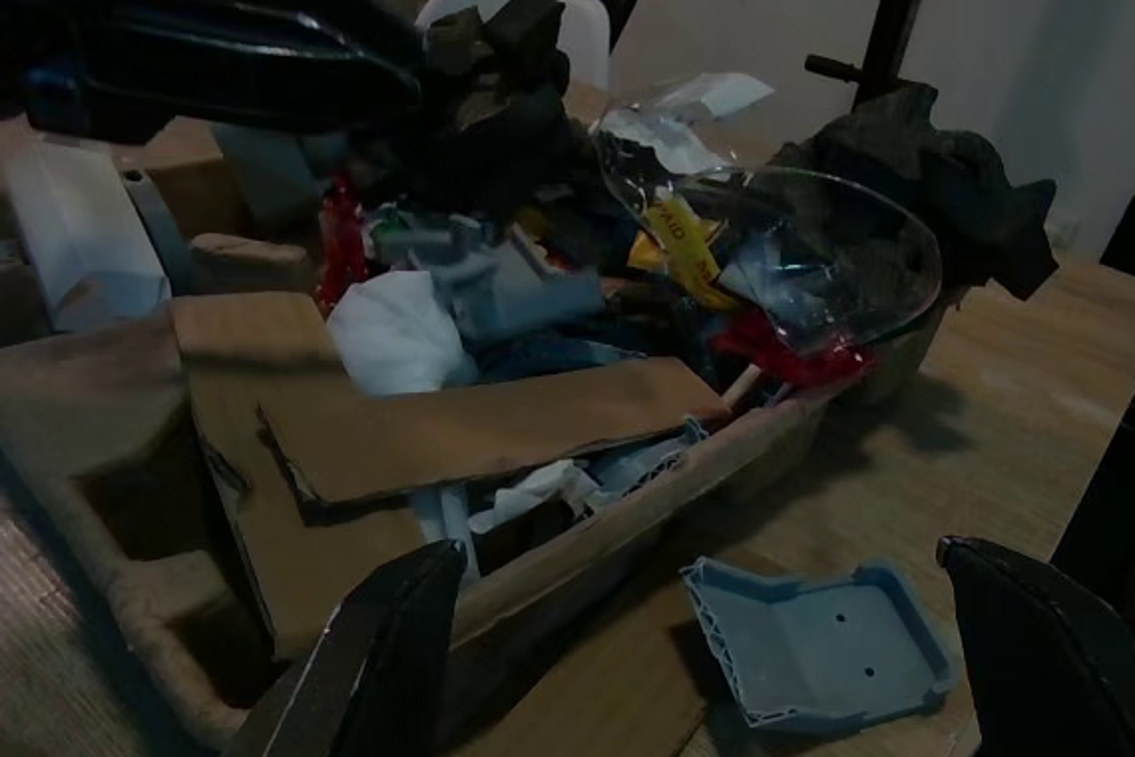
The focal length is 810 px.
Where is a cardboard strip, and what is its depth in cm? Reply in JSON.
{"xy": [351, 451], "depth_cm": 18.5}
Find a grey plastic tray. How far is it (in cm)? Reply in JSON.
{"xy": [839, 656], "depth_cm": 23.3}
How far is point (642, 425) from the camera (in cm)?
22.0
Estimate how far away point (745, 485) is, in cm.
28.3
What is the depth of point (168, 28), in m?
0.16
